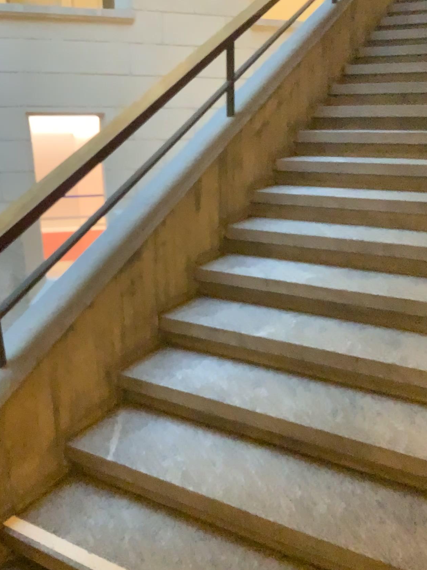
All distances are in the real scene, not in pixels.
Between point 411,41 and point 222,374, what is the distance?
3.68 meters

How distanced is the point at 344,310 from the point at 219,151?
1.09m

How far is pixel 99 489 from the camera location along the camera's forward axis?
2051 millimetres

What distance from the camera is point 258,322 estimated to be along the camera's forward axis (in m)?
2.43

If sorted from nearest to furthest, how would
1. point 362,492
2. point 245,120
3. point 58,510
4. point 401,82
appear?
point 362,492 < point 58,510 < point 245,120 < point 401,82

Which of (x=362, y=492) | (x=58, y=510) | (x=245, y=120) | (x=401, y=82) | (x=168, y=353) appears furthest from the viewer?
(x=401, y=82)

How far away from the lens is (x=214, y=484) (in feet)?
6.06

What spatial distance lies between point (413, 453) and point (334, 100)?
302cm

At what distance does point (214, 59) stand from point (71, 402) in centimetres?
186

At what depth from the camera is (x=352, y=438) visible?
6.02 feet

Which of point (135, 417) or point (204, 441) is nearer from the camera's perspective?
point (204, 441)

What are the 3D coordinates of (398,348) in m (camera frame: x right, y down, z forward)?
(0.72, 0.25, 2.13)

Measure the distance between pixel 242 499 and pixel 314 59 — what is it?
3.11 metres

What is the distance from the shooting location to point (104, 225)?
99.1 inches

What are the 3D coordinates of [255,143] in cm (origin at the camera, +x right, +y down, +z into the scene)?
(24, -82, 320)

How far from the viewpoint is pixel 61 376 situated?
2043 millimetres

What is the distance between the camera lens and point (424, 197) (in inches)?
114

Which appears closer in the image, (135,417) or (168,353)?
(135,417)

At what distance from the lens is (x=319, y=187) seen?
3169mm

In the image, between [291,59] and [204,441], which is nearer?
[204,441]

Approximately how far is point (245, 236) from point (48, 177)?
128 cm

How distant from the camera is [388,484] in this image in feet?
5.93

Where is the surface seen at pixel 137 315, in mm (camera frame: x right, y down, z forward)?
(-332, 133, 2416)
